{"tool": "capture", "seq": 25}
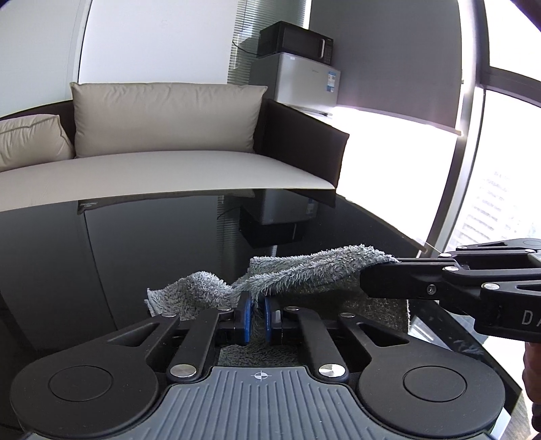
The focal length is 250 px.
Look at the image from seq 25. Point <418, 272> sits 11.5 cm from the camera.
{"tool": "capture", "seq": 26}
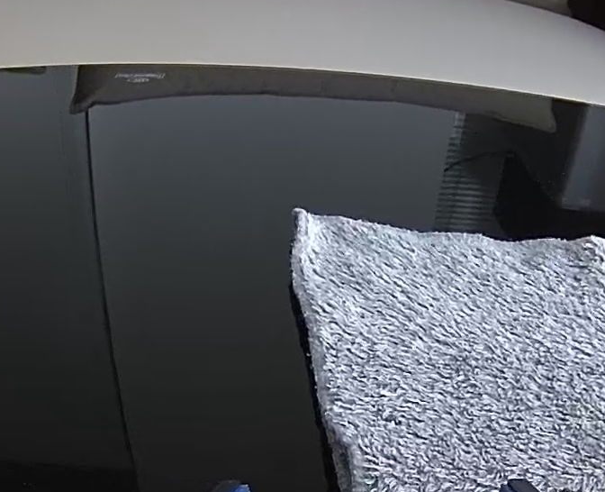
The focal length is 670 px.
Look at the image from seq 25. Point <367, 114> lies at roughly 127.4 cm from the camera.
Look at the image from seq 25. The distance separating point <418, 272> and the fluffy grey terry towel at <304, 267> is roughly 6.4 cm.
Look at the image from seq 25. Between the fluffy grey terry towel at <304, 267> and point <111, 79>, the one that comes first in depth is the fluffy grey terry towel at <304, 267>.
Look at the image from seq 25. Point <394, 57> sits 96.8 cm from the camera.
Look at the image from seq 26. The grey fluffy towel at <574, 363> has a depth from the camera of 23.0 cm.
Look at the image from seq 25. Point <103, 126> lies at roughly 88.8 cm from the camera.
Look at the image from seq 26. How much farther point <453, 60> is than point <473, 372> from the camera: 46.6 cm.
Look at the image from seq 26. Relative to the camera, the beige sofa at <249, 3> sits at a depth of 82.0 cm.
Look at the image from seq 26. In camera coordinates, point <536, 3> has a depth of 114.6 cm.
